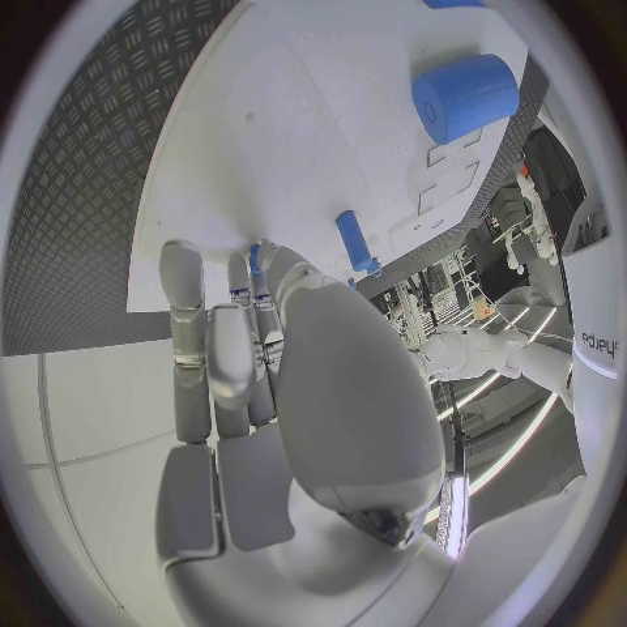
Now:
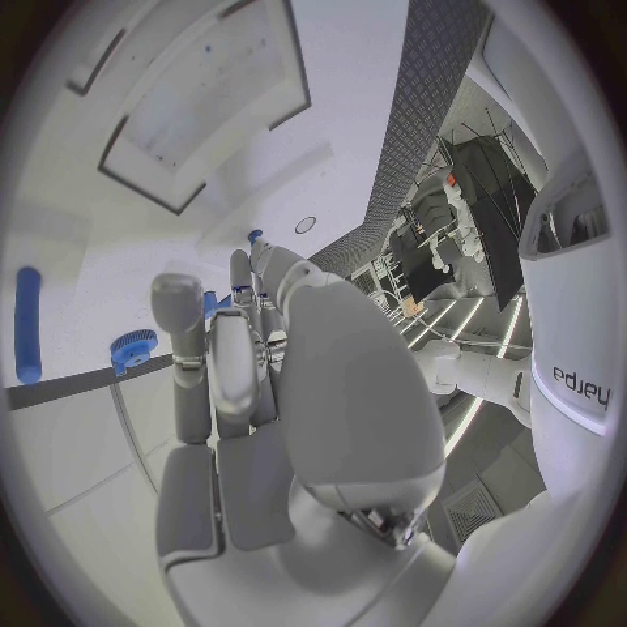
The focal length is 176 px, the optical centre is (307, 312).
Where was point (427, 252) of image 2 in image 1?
[502, 249]
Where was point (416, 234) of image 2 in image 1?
[490, 228]
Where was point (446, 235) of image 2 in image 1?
[521, 232]
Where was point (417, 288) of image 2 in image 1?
[489, 288]
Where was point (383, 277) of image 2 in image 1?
[454, 273]
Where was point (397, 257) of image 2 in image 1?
[471, 252]
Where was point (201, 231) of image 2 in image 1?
[400, 200]
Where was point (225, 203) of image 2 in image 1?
[420, 186]
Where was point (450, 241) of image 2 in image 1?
[524, 238]
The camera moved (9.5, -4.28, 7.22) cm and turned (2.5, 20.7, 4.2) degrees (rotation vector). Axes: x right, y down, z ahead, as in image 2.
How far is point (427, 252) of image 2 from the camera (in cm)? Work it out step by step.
In image 1: (502, 249)
Lens distortion: too large to triangulate
Depth ≈ 203.8 cm
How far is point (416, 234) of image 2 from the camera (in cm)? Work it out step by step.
In image 1: (490, 228)
Lens distortion: too large to triangulate
Depth ≈ 172.5 cm
